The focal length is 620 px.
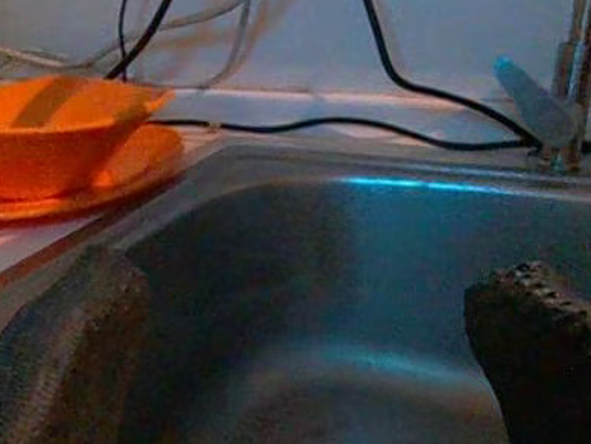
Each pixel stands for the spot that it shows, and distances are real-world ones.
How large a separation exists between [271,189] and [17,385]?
0.368m

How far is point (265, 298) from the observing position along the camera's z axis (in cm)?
43.8

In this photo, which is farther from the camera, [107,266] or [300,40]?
[300,40]

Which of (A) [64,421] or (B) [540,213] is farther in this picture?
(B) [540,213]

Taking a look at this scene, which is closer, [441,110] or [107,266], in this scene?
[107,266]

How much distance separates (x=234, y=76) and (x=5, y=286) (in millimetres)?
317

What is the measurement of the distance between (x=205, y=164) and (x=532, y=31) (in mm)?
253

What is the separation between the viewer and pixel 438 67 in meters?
0.475

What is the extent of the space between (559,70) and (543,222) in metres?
0.101

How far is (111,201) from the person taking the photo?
0.369 meters

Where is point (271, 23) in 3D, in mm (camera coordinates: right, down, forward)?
(-21, -164, 509)

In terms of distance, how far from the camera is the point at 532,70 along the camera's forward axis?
453mm

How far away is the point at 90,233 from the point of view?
0.339 m

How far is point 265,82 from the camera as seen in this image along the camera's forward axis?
1.751 ft

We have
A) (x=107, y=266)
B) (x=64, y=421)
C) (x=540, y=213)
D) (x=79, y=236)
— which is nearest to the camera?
(x=64, y=421)

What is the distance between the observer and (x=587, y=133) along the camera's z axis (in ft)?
1.488

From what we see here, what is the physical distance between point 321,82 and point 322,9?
0.059 meters

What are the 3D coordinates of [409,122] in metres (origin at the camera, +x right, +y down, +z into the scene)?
(0.089, -0.078, 0.488)

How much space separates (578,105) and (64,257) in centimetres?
32.7

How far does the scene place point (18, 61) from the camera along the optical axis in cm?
60.4

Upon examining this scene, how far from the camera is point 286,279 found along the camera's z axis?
442 millimetres

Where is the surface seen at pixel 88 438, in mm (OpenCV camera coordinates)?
(-25, 26, 72)

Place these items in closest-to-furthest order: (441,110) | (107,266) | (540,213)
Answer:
(107,266)
(540,213)
(441,110)
